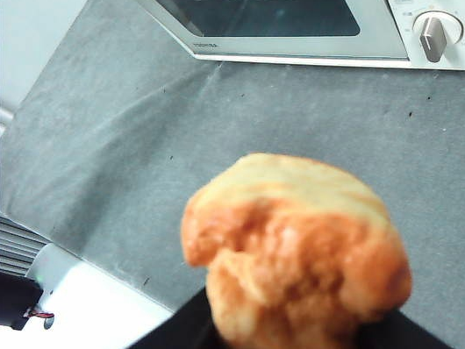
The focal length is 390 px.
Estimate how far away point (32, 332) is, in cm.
49.6
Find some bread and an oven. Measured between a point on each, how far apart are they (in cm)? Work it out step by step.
Bread: pixel (291, 251), depth ≈ 7.3 cm
Oven: pixel (348, 11), depth ≈ 33.6 cm
Gap across the image ≈ 16.2 cm
Depth gap = 33.6 − 7.3 = 26.3 cm
Distance = √(gap across the image² + depth gap²) = √(16.2² + 26.3²) = 30.9 cm
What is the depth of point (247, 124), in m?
0.47
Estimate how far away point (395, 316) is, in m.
0.09
